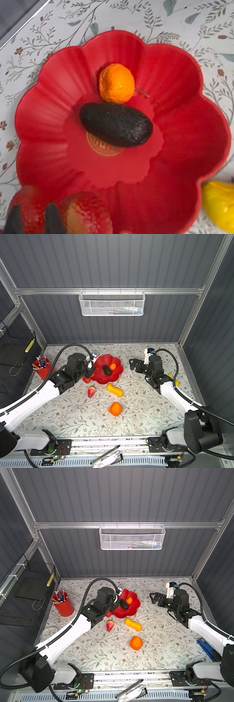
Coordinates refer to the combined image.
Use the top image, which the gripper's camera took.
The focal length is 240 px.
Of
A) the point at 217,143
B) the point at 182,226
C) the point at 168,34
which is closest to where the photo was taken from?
the point at 182,226

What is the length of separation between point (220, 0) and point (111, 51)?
0.551 ft

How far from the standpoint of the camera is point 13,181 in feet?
1.20

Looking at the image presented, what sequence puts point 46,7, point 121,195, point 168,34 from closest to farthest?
1. point 121,195
2. point 168,34
3. point 46,7

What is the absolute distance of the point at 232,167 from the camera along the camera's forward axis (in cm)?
33.2

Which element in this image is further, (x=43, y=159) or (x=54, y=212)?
(x=43, y=159)

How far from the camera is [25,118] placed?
0.35 meters

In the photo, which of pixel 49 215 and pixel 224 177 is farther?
pixel 224 177

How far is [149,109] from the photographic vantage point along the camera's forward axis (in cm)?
36.3

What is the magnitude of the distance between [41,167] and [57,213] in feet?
0.85

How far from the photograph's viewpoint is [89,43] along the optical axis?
1.180ft

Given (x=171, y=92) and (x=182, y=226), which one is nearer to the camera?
(x=182, y=226)

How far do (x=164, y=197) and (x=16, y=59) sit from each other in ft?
1.06

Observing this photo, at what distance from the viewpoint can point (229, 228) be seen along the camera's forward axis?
285mm

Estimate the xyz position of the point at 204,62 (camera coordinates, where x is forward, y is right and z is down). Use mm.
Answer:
(375, 109, -71)

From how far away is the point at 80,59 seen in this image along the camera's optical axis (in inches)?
14.53

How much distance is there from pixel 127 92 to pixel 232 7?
0.19 meters

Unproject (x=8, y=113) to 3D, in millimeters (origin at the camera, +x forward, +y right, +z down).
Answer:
(404, -189, -2)

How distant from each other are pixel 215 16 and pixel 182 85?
129 millimetres

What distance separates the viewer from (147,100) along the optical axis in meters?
0.37

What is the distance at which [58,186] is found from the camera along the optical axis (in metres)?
0.33

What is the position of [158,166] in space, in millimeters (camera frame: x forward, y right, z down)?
(336, 43, 53)

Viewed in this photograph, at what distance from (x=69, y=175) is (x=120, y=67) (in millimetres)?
153
